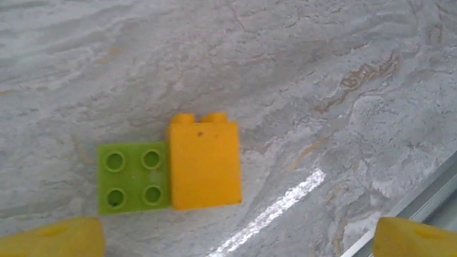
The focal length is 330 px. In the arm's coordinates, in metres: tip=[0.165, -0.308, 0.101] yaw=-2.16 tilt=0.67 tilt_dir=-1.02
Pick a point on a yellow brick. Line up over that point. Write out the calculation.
Yellow brick: pixel (204, 162)
Going straight down, the gripper lands at: (198, 210)
Offset right in the picture ~ 0.002 m
Offset up in the picture ~ 0.021 m
Picture right, in the arm's axes = (cos(yaw), sin(yaw)) = (cos(-2.16), sin(-2.16)) = (-0.556, -0.831)
Picture up, in the arm's axes = (-sin(yaw), cos(yaw)) = (0.831, -0.556)
Move = offset right * picture right + offset up * picture up = 0.002 * (-0.556, -0.831) + 0.021 * (0.831, -0.556) = (0.016, -0.013) m
Target = tip + move = (0.165, -0.308) + (0.016, -0.013) = (0.181, -0.321) m
Length of the move = sqrt(0.016**2 + (-0.013)**2) = 0.021 m
Lined up before the move (within 0.02 m)? 0.021 >= 0.02, so no
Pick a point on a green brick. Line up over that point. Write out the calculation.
Green brick: pixel (134, 177)
Going straight down, the gripper lands at: (198, 210)
Offset right in the picture ~ -0.027 m
Offset up in the picture ~ 0.013 m
Picture right, in the arm's axes = (cos(yaw), sin(yaw)) = (cos(-2.16), sin(-2.16)) = (-0.556, -0.831)
Picture up, in the arm's axes = (-sin(yaw), cos(yaw)) = (0.831, -0.556)
Move = offset right * picture right + offset up * picture up = -0.027 * (-0.556, -0.831) + 0.013 * (0.831, -0.556) = (0.026, 0.015) m
Target = tip + move = (0.165, -0.308) + (0.026, 0.015) = (0.191, -0.293) m
Length of the move = sqrt(0.026**2 + 0.015**2) = 0.030 m
Lined up before the move (within 0.02 m)? 0.030 >= 0.02, so no
